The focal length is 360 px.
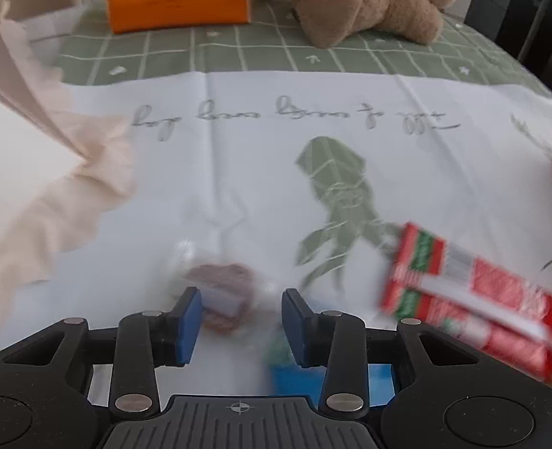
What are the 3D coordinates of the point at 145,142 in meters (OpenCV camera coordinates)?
(-0.091, -0.058, 0.235)

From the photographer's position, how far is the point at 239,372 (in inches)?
6.31

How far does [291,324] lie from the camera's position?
0.408ft

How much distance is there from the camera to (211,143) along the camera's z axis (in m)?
0.240

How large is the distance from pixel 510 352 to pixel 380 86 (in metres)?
0.245

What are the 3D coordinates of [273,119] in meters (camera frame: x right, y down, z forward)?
(-0.001, -0.079, 0.260)

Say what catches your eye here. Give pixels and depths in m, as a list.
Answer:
- white printed runner (262,165): 0.233 m
- brown cookie (223,289): 0.170 m

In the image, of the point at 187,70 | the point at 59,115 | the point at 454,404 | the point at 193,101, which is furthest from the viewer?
the point at 187,70

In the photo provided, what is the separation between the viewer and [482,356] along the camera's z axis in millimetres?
74

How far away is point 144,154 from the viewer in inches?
9.02

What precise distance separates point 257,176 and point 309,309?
127mm

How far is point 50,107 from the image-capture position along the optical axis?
0.214m

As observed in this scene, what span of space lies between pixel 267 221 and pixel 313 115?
0.107 meters

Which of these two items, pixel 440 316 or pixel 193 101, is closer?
pixel 440 316

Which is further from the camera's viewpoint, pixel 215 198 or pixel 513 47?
pixel 513 47

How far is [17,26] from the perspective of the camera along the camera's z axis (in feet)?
1.098

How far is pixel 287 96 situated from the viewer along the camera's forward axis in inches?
10.95

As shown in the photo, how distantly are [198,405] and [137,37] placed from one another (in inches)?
14.70
